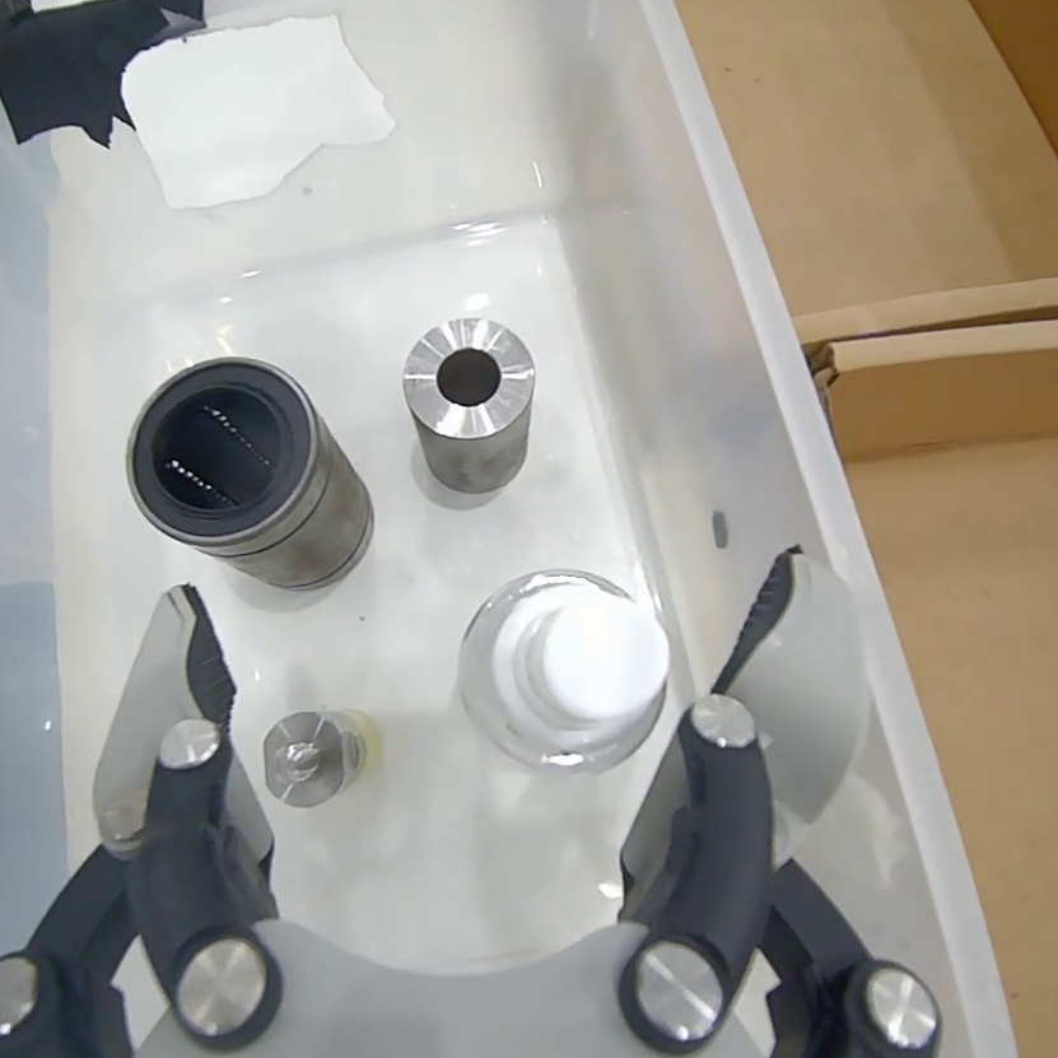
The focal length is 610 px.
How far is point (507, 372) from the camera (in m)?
0.176
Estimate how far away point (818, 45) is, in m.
0.250
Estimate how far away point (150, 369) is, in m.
0.239
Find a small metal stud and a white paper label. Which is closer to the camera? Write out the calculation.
Small metal stud: pixel (308, 755), depth ≈ 16.3 cm
White paper label: pixel (257, 113), depth ≈ 18.3 cm
Comparison: 16.3 < 18.3
Closer: small metal stud
